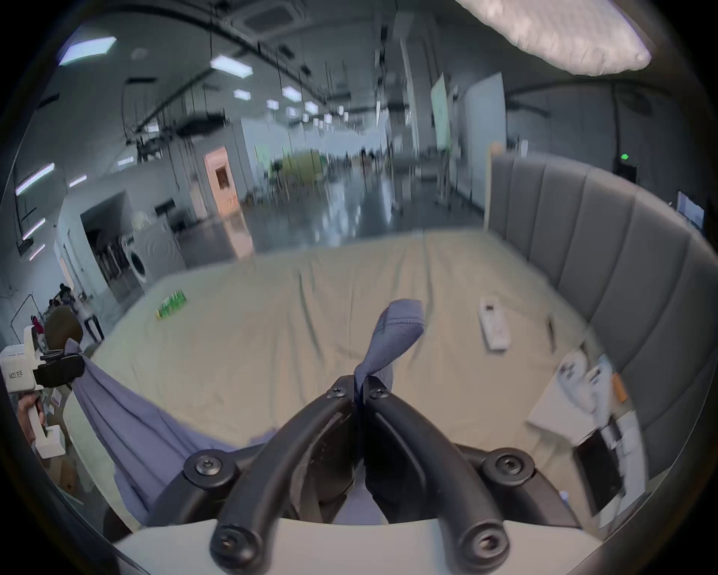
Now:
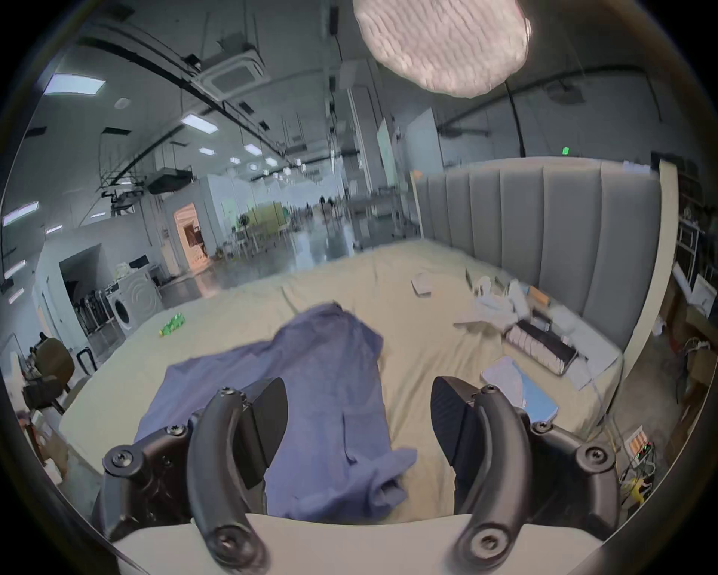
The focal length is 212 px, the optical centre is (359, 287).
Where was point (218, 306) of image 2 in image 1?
[222, 285]
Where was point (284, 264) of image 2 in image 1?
[316, 214]
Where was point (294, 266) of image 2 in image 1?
[327, 217]
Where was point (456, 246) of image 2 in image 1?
[533, 260]
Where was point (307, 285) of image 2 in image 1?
[332, 277]
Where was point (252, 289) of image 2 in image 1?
[265, 266]
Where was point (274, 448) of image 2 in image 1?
on the gripper
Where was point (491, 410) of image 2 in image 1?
on the gripper
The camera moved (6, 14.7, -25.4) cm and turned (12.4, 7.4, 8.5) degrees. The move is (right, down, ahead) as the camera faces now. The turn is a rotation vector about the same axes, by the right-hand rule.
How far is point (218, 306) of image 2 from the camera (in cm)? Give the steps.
Match in image 1: (222, 285)
Lens distortion: too large to triangulate
Estimated depth ~ 93.6 cm
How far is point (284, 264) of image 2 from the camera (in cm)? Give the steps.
Match in image 1: (316, 214)
Lens distortion: small
Without the rotation = (316, 214) rotated by (-12.4, -7.4, -8.5) degrees = (282, 270)
Shift in y = 270 - 264 = 6 px, too small to triangulate
Estimated depth ~ 368.2 cm
